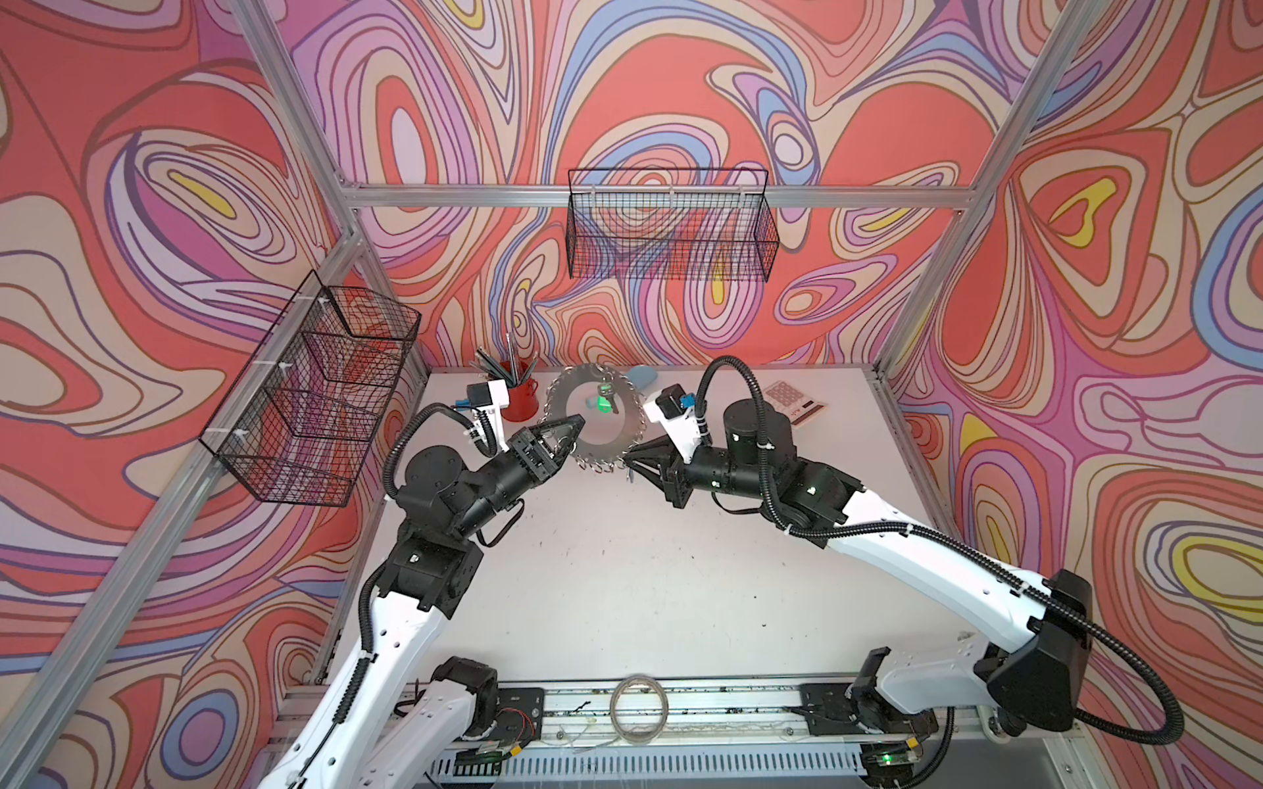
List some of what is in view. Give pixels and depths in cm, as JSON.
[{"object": "aluminium frame post", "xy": [272, 42], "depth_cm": 72.9}, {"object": "aluminium base rail", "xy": [524, 736], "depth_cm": 71.9}, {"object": "coiled clear cable", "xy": [629, 678], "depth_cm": 76.1}]
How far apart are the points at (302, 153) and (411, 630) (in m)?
0.841
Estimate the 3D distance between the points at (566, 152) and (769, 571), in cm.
86.4
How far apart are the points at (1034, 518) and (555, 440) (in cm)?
79.5
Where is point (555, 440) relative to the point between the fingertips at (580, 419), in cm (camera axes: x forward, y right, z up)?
-1.8, -3.0, -2.7
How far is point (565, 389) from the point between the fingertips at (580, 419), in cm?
4.7
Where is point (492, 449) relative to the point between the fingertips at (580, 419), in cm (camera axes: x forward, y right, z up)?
-8.2, -9.2, -3.4
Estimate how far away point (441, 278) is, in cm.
107.9
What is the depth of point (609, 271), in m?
1.089
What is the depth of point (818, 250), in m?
1.050
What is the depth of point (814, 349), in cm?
126.3
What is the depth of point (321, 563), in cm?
86.3
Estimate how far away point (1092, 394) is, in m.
0.705
